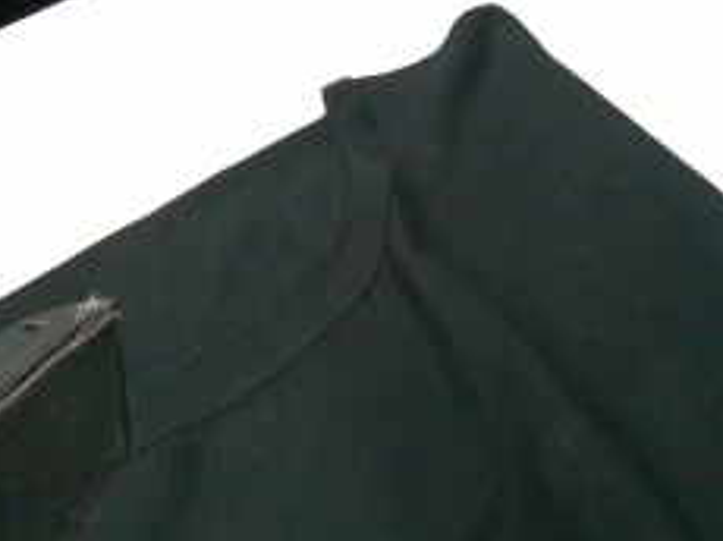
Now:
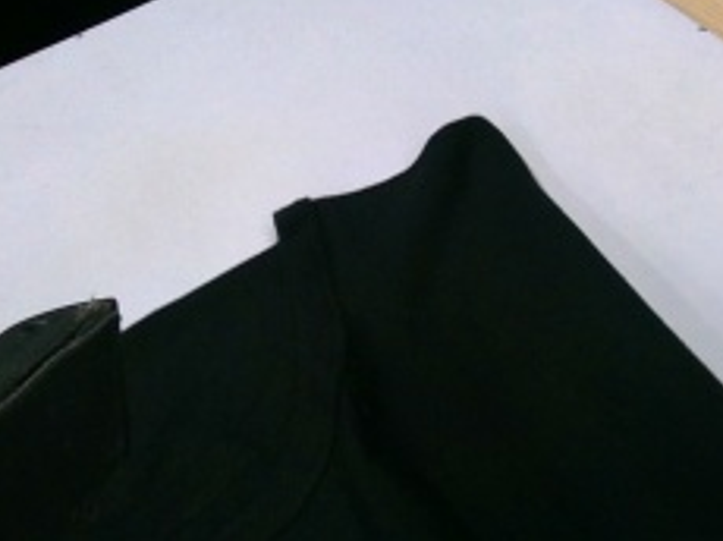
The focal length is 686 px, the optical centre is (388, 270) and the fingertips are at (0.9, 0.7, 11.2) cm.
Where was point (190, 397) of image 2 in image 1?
[258, 228]
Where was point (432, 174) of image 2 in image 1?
[458, 54]
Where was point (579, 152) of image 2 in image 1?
[600, 32]
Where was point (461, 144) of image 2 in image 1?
[481, 28]
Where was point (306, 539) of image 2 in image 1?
[366, 319]
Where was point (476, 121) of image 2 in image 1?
[493, 8]
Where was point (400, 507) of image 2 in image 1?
[446, 290]
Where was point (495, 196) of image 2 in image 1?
[514, 65]
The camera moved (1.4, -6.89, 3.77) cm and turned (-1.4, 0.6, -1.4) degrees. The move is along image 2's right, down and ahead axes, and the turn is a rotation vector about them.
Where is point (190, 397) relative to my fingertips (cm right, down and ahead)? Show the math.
In image 1: (258, 228)
Lens distortion: small
Without the rotation = (258, 228) rotated by (1.4, -0.6, 1.4) degrees = (252, 208)
Parallax in y = 208 - 397 = -189 px
Pixels from centre = 208 - 270 = -62 px
Depth = (focal length * move down - pixels from centre * move ahead) / parallax = (686 * (-6.89) - (-62) * 3.77) / (-189) = (-4726.54 - (-233.74)) / (-189) = -4492.8 / (-189) = 23.8 cm
Right of the camera = (x - centre x) * depth / focal length = (190 - 388) * 23.8 / 686 = -6.9 cm
Down from the camera = (y - centre y) * depth / focal length = (397 - 270) * 23.8 / 686 = 4.4 cm
Offset = (right, down, depth) - fingertips = (-6.9, 4.4, 23.8) - (0.9, 0.7, 11.2) = (-7.8, 3.7, 12.6) cm
Is that point where the fingertips would close? no
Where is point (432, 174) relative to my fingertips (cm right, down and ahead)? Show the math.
In image 1: (458, 54)
Lens distortion: small
Without the rotation = (458, 54) rotated by (1.4, -0.6, 1.4) degrees = (457, 37)
Parallax in y = 37 - 174 = -137 px
Pixels from centre = 37 - 270 = -233 px
Depth = (focal length * move down - pixels from centre * move ahead) / parallax = (686 * (-6.89) - (-233) * 3.77) / (-137) = (-4726.54 - (-878.41)) / (-137) = -3848.13 / (-137) = 28.1 cm
Right of the camera = (x - centre x) * depth / focal length = (432 - 388) * 28.1 / 686 = 1.8 cm
Down from the camera = (y - centre y) * depth / focal length = (174 - 270) * 28.1 / 686 = -3.9 cm
Offset = (right, down, depth) - fingertips = (1.8, -3.9, 28.1) - (0.9, 0.7, 11.2) = (0.9, -4.6, 16.9) cm
Is that point where the fingertips would close? no
